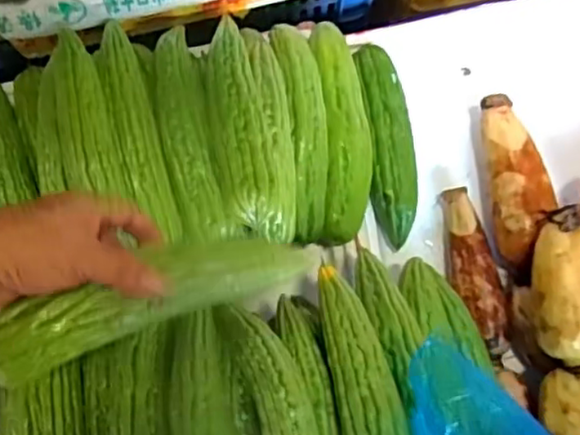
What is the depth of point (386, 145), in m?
0.749
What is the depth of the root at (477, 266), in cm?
75.5
